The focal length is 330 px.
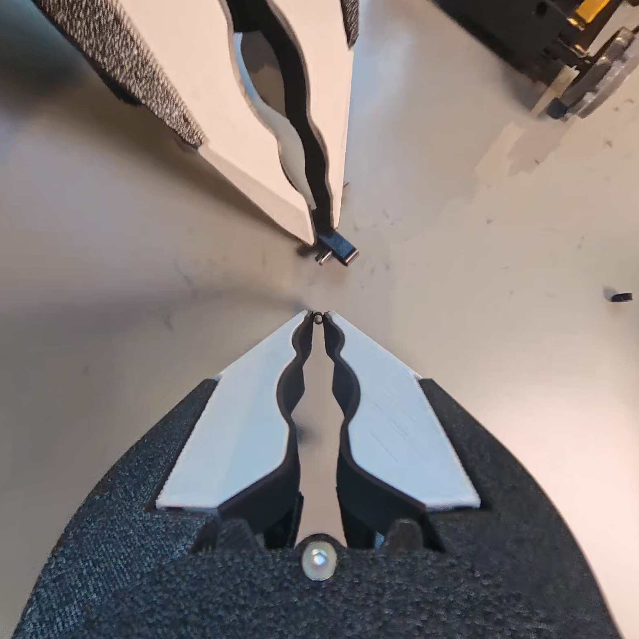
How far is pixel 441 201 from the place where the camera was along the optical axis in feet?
0.577

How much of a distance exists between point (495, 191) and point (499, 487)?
6.39 inches

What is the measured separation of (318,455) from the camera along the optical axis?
157 millimetres

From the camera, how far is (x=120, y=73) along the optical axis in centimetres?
9.2

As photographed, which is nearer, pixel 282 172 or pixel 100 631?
pixel 100 631

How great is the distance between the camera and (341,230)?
17.0 centimetres

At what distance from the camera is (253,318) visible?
162mm

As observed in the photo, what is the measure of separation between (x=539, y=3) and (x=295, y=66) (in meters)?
0.125

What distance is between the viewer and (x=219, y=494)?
0.062 m

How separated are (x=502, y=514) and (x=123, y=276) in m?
0.172

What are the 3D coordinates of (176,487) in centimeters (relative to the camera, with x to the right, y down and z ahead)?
(-2.9, 3.4, 6.4)

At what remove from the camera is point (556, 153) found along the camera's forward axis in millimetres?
183

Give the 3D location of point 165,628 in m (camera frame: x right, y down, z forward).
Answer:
(-0.021, 0.042, 0.041)

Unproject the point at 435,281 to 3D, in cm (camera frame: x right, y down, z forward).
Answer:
(5.9, -1.8, 17.1)

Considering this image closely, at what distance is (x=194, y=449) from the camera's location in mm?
72

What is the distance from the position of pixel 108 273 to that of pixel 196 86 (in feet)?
0.320

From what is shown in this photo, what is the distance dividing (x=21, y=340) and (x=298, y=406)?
131 millimetres

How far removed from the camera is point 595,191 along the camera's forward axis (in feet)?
0.599

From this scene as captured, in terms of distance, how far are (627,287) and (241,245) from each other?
8.08 inches
